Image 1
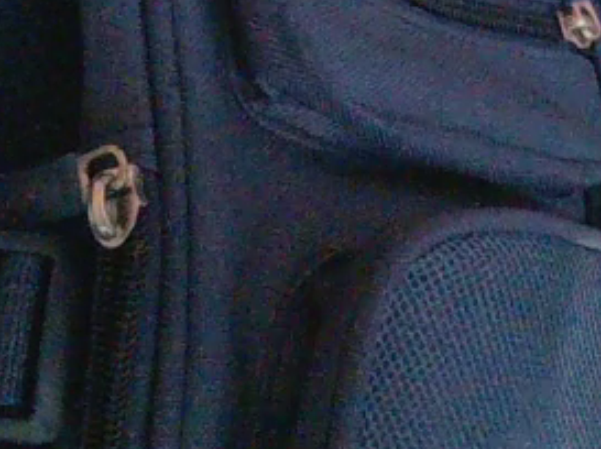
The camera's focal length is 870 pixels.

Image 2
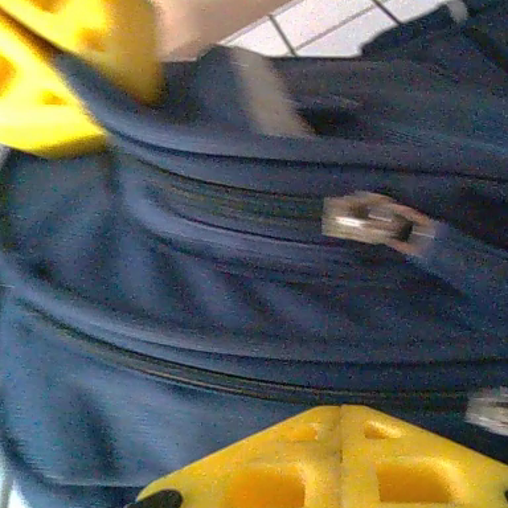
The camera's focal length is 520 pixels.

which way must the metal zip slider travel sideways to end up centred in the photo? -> left
